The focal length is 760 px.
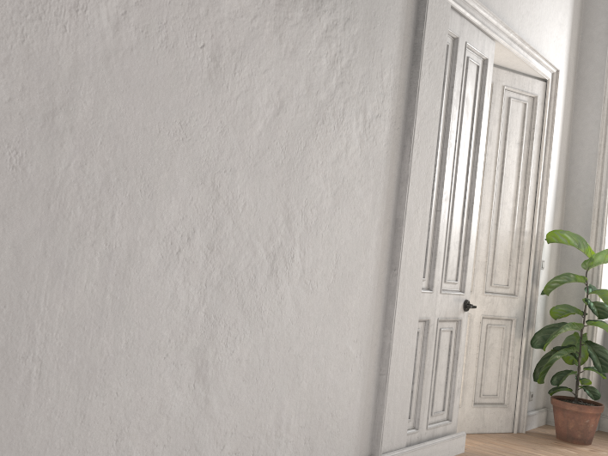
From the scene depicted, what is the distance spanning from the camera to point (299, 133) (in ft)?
11.4

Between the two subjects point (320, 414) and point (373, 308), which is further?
point (373, 308)

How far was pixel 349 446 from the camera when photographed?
4.03m

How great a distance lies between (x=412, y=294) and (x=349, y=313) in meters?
0.69

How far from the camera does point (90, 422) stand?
8.53 feet

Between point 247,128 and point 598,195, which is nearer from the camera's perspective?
point 247,128

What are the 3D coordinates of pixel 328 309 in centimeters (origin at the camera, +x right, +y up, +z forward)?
(12, -40, 378)

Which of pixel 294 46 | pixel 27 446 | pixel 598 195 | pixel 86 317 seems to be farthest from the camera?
pixel 598 195

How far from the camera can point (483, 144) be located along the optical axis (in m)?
5.26

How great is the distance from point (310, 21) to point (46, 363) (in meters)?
1.94

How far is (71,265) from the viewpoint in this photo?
2.49 metres

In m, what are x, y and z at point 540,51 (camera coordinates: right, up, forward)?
(1.84, 1.38, 5.99)

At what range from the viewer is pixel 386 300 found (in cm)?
425

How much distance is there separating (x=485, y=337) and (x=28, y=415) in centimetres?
421

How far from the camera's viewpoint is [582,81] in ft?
22.1

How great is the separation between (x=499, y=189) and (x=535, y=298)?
94cm

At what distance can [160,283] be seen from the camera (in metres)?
2.82

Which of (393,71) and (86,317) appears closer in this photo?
(86,317)

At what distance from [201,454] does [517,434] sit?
370 cm

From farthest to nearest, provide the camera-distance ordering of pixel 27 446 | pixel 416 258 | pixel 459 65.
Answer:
1. pixel 459 65
2. pixel 416 258
3. pixel 27 446

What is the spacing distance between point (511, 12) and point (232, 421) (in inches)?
145

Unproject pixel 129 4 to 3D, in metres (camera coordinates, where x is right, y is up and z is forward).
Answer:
(-0.61, 0.77, 2.61)

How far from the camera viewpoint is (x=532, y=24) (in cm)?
582
